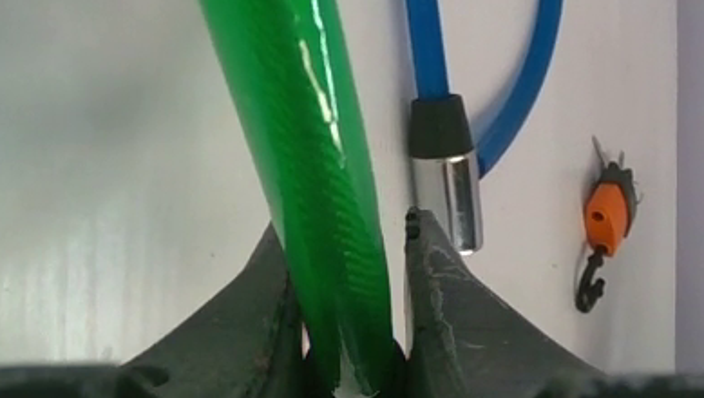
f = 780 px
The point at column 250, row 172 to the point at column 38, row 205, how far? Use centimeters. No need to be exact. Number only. 7
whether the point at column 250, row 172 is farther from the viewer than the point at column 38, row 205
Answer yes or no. yes
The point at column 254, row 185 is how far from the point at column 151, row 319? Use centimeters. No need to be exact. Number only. 5
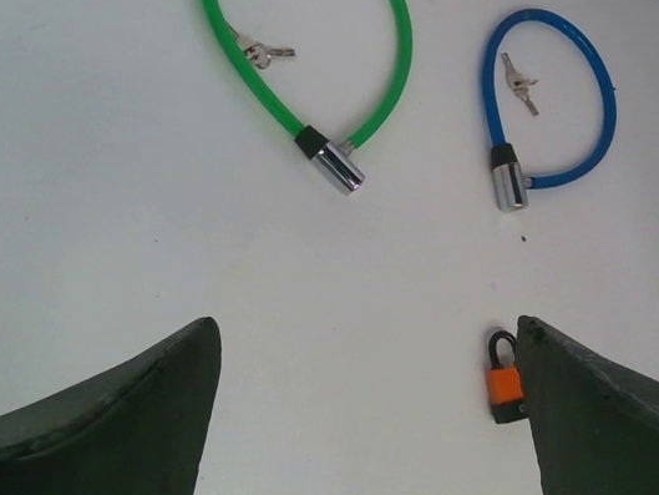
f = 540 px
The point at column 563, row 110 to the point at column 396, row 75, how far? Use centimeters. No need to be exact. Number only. 21
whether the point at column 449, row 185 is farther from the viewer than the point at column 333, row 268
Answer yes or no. yes
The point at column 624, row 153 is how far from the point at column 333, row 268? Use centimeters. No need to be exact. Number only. 39
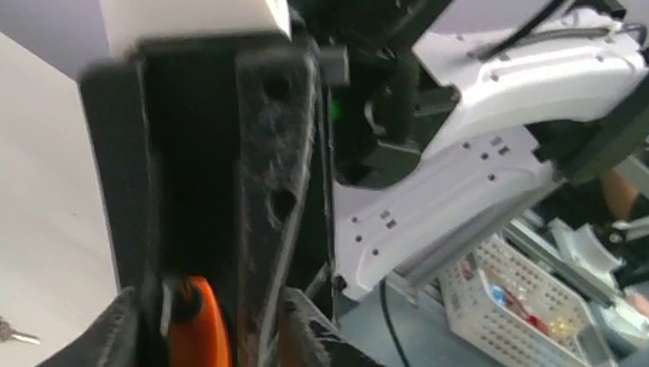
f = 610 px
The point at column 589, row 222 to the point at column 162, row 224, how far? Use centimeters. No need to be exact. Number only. 143
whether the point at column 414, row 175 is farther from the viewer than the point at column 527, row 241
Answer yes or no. no
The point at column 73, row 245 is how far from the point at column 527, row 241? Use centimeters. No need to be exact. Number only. 103
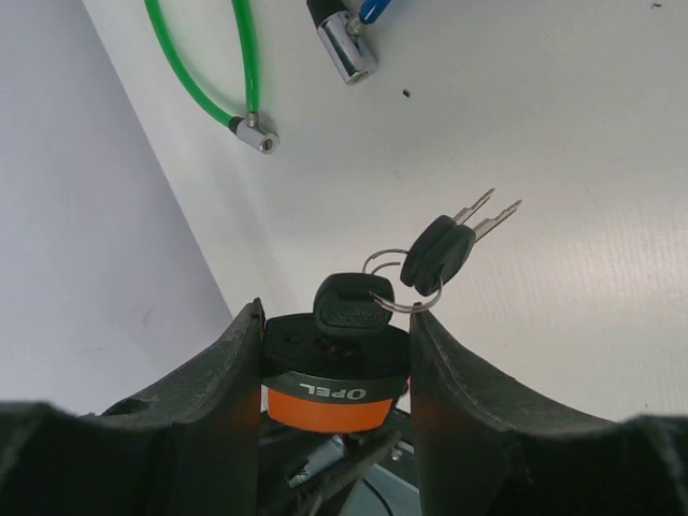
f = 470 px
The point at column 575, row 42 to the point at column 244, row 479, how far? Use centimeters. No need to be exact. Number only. 22
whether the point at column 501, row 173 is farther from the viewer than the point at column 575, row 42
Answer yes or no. yes
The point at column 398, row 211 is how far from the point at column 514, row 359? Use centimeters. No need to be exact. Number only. 14
